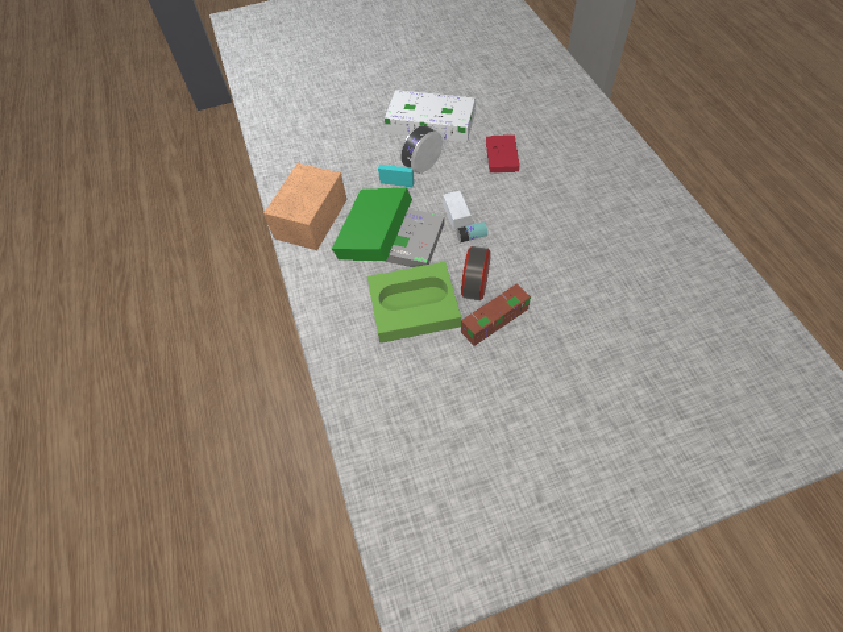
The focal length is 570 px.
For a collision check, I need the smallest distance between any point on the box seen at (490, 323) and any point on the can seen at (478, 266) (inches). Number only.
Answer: 0.6
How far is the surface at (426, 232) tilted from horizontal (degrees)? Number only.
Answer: 0
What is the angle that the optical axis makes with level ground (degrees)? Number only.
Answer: 57
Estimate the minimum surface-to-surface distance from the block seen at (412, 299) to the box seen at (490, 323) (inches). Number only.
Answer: 0.3
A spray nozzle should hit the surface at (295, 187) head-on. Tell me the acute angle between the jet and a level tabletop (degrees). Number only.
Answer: 90
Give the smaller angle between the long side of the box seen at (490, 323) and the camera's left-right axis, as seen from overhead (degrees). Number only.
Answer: 36
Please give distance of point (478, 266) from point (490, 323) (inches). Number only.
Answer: 3.5
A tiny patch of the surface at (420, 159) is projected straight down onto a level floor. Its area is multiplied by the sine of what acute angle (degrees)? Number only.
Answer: 1
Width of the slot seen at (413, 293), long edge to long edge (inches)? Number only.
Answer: 2.0
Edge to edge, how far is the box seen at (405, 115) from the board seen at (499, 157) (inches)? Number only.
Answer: 1.4
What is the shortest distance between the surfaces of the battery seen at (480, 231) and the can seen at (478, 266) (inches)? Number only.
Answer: 2.2
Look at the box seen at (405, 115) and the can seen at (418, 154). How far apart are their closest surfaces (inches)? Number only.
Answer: 1.5
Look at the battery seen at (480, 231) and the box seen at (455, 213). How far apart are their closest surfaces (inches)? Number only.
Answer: 0.5
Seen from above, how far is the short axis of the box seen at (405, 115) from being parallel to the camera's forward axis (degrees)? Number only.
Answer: 13
